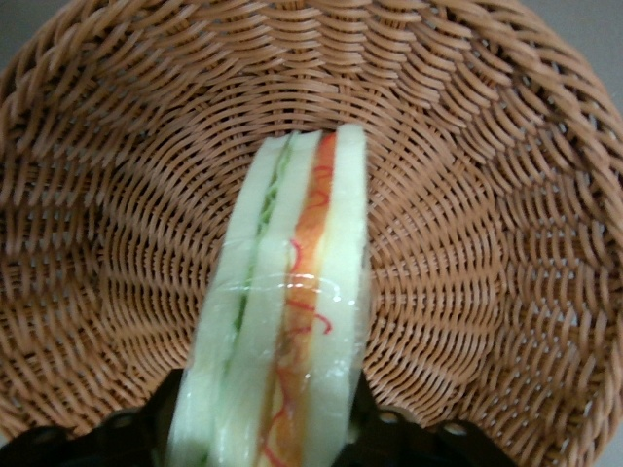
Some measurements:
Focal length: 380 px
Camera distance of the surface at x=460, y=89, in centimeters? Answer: 15.8 cm.
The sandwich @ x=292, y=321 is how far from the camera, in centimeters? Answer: 11.4 cm.
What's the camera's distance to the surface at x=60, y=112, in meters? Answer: 0.153 m.
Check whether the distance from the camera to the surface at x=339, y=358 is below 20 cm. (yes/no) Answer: Yes.
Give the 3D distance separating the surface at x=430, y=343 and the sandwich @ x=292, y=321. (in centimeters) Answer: 11.1 cm.
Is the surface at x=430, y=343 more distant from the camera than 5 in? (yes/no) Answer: Yes.
